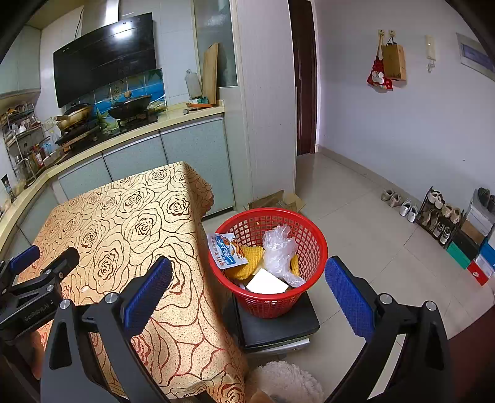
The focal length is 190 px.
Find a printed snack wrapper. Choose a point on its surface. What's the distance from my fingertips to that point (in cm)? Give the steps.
Where the fingertips would meet: at (248, 258), depth ≈ 12.9 cm
Printed snack wrapper: at (225, 251), depth ≈ 33.6 cm
Forward = object depth − fingertip depth = 33.6 − 12.9 = 20.7 cm
Right of the fingertips ≈ -3.9 cm
Down from the fingertips ≈ 4.5 cm
Total distance = √(forward² + right² + down²) = √(20.7² + (-3.9)² + 4.5²) = 21.5 cm
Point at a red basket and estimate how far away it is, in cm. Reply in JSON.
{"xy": [250, 224], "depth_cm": 40.7}
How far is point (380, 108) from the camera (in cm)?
126.1
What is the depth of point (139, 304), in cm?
6.5
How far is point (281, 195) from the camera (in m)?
1.179
